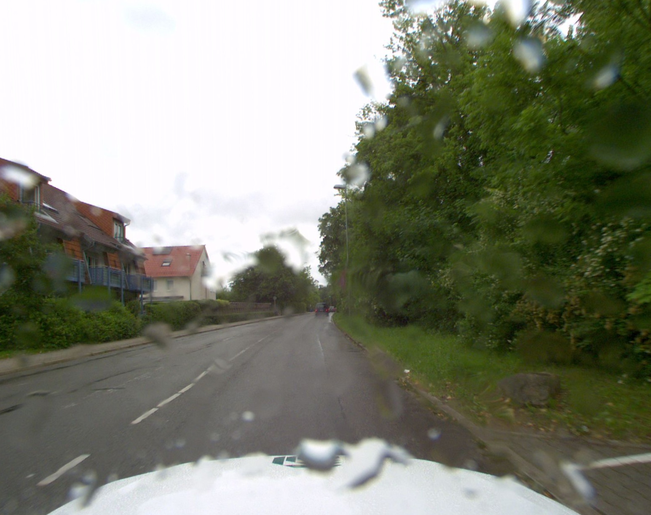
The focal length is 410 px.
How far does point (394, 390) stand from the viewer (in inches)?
284

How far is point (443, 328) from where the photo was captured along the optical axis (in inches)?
505

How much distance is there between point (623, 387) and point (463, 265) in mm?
6218

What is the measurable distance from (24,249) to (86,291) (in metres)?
10.9

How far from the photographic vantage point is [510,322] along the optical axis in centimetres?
880

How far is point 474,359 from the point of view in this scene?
7890 millimetres

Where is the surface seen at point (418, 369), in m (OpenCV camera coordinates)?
(1.83, 2.21, 8.10)

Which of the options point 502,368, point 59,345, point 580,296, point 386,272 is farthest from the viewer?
point 386,272

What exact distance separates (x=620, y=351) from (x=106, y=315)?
19863 mm

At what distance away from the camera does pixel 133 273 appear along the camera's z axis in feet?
104

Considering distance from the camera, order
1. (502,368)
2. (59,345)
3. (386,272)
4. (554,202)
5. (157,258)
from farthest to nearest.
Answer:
(157,258), (386,272), (59,345), (554,202), (502,368)

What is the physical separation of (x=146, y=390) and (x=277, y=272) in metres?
66.9

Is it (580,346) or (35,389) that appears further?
(35,389)

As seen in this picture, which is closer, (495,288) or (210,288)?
(495,288)

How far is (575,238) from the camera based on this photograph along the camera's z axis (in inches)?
297

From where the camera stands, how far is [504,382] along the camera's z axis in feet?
18.5

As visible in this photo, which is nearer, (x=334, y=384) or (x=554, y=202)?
(x=334, y=384)

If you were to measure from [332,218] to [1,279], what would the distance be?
38516 mm

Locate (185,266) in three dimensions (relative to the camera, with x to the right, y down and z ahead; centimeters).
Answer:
(-1735, 122, 4940)

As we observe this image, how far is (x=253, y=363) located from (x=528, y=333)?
6.39 m

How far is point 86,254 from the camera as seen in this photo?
998 inches

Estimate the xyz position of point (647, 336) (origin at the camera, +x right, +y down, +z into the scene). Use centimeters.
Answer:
(404, 100, 535)

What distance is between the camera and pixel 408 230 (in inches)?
654
